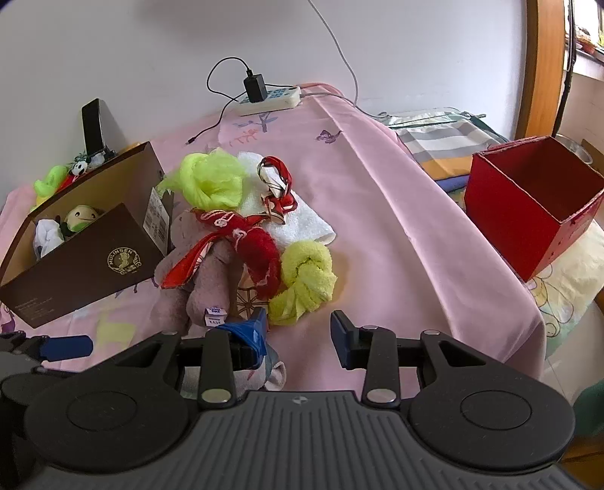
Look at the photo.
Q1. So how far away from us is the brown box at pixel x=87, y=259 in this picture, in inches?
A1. Close to 10.0in.

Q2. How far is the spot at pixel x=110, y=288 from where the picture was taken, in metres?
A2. I'd estimate 0.298m.

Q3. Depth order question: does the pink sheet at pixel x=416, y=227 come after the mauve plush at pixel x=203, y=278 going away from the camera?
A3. Yes.

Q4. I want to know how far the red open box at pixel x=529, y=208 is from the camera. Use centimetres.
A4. Somewhere near 28.7cm.

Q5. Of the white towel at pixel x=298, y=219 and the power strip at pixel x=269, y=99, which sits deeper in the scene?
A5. I'd go with the power strip.

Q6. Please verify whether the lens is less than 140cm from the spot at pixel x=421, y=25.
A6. Yes.

